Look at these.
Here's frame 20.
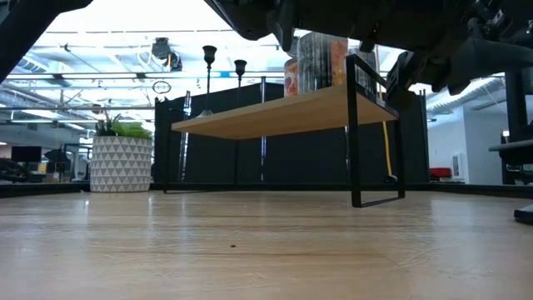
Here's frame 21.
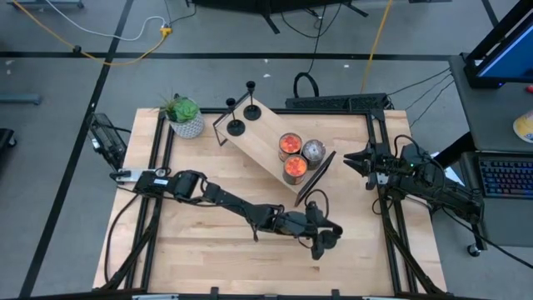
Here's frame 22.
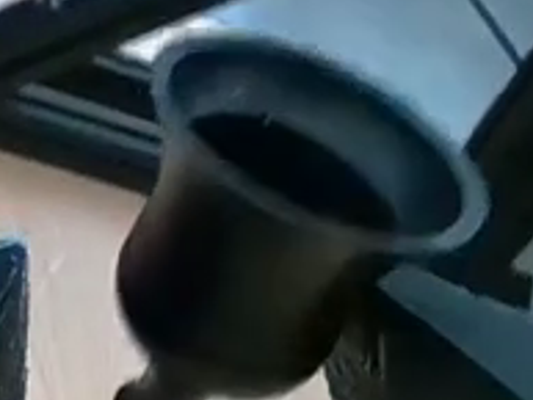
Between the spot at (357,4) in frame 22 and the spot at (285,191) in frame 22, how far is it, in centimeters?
Roughly 318.5cm.
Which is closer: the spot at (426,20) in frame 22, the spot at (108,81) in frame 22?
The spot at (108,81) in frame 22.
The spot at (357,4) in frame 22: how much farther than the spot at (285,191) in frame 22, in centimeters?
Roughly 309.6cm.
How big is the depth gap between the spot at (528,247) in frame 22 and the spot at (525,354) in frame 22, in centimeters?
Roughly 32.1cm.
